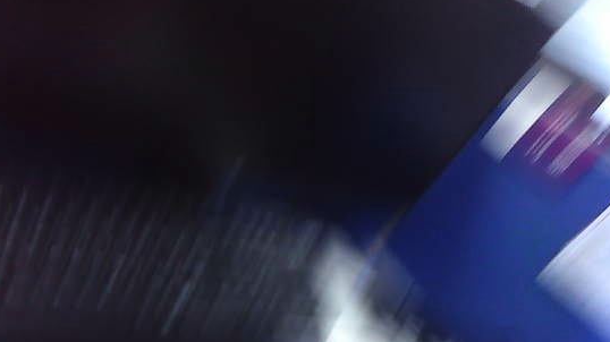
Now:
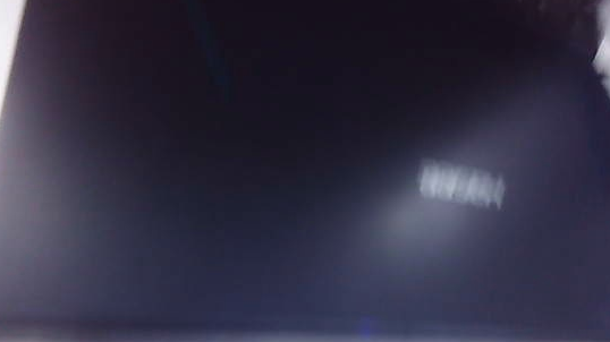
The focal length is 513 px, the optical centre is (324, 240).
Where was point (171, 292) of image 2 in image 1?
out of view
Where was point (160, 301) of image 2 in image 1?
out of view
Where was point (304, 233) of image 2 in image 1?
out of view
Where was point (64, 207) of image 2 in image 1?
out of view
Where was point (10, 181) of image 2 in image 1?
out of view
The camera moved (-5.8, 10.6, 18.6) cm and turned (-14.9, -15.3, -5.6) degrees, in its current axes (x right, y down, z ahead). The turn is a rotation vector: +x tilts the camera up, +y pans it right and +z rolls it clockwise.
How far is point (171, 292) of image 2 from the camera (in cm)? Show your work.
Same point in image 1: out of view, so can't triangulate
Depth ≈ 16.1 cm
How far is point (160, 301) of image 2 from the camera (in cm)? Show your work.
Same point in image 1: out of view, so can't triangulate
Depth ≈ 15.8 cm
